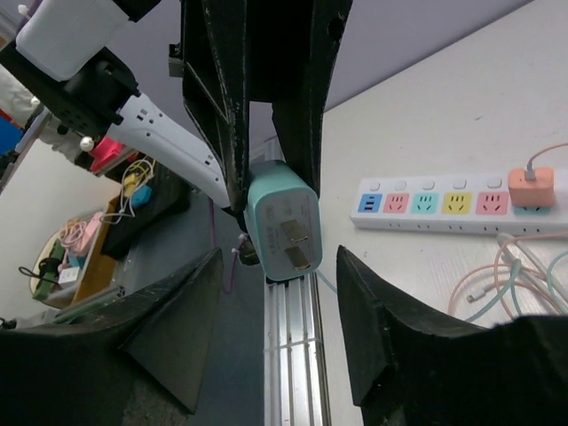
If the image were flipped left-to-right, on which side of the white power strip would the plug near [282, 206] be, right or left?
right

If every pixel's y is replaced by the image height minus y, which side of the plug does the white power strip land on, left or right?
right

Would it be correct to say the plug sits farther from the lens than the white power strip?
no

